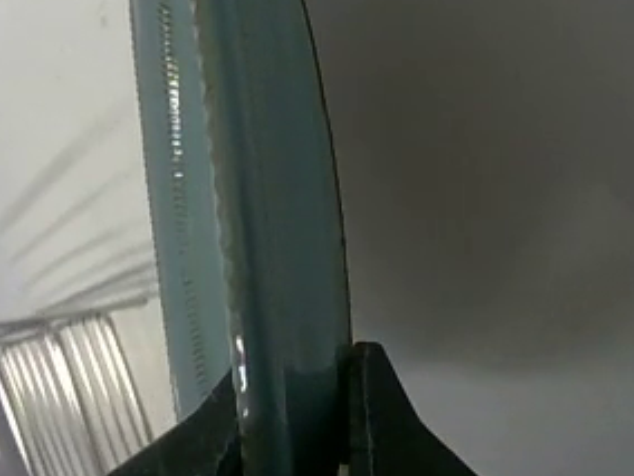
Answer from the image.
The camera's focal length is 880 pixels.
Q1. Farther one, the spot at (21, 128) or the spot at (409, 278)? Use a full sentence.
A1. Comparing how far the spot at (21, 128) and the spot at (409, 278) are from the camera, the farther is the spot at (21, 128).

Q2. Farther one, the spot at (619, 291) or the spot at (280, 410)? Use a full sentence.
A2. Comparing how far the spot at (619, 291) and the spot at (280, 410) are from the camera, the farther is the spot at (619, 291).

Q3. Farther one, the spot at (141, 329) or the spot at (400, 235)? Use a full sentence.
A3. Comparing how far the spot at (141, 329) and the spot at (400, 235) are from the camera, the farther is the spot at (141, 329).

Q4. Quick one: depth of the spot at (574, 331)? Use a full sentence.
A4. The spot at (574, 331) sits 19.5 cm from the camera.

